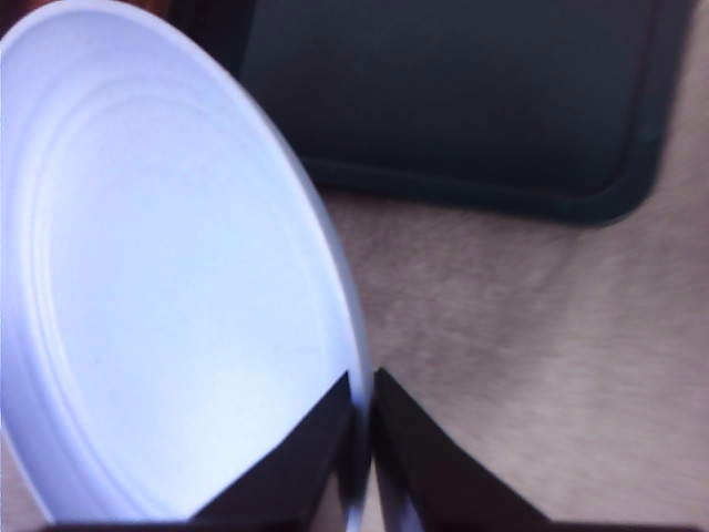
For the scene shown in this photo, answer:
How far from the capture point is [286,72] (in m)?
0.275

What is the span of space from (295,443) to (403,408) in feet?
0.076

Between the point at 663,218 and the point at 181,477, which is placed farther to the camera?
the point at 663,218

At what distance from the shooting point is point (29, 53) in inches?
6.24

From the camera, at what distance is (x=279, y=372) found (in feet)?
0.464

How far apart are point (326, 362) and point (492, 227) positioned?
0.125 m

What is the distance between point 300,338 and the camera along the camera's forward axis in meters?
0.135

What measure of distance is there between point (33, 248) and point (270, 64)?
0.152m

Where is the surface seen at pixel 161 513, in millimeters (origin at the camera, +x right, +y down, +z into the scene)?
(-73, 90, 180)

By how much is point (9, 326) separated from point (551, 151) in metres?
0.247

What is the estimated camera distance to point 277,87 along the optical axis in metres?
0.276

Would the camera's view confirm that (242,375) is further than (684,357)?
No

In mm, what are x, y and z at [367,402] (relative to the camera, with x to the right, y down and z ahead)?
(1, 28, 101)

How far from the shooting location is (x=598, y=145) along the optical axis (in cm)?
20.8

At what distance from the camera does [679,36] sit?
202 mm

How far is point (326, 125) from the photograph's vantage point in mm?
261

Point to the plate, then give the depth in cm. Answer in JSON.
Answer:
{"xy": [167, 298], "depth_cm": 16.7}

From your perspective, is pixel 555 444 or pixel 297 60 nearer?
pixel 555 444
